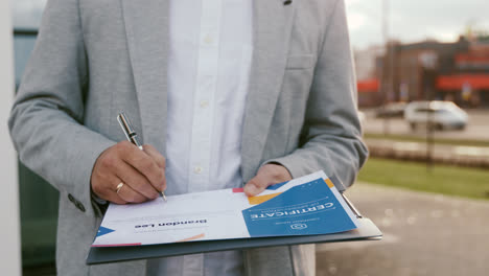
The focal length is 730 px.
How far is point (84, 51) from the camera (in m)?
0.95
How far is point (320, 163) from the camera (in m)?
0.97
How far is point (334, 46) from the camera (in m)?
1.02
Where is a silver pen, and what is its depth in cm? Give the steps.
Location: (133, 137)
Opposite edges: (119, 113), (165, 201)
Apparent span = sqrt((165 - 119)^2 + (201 - 113)^2) = 99 px
Actual span: about 11.8 cm
Distance = focal length * actual span / apparent span = 730 * 11.8 / 99 = 87.0 cm
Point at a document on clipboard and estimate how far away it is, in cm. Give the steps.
Location: (232, 215)
Opposite edges: (98, 230), (349, 203)
Apparent span = sqrt((349 - 98)^2 + (230 - 203)^2) = 252 px
Actual span: about 28.2 cm
Distance = focal length * actual span / apparent span = 730 * 28.2 / 252 = 81.7 cm
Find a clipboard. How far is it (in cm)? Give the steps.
Location: (229, 245)
Opposite edges: (87, 257), (379, 230)
Apparent span = sqrt((379 - 87)^2 + (257 - 230)^2) = 293 px
Actual span: about 30.8 cm
Distance = focal length * actual span / apparent span = 730 * 30.8 / 293 = 76.7 cm
